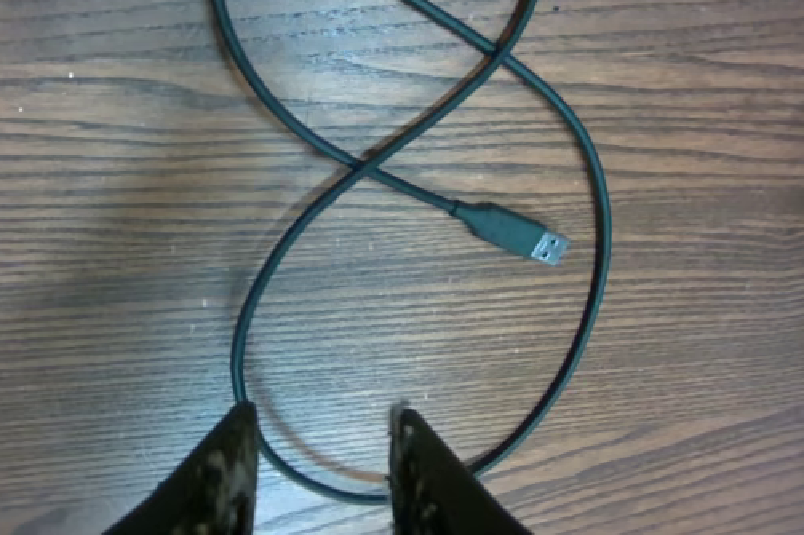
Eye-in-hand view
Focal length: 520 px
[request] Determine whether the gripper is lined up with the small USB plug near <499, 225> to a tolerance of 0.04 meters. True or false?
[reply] false
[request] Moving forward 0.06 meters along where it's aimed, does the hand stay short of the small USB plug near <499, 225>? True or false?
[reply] true
